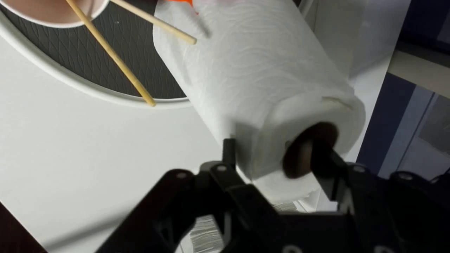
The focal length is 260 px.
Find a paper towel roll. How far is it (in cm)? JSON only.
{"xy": [261, 81], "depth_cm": 14.6}
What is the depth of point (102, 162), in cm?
44.9
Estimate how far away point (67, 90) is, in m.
0.363
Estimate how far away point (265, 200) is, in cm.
9.3
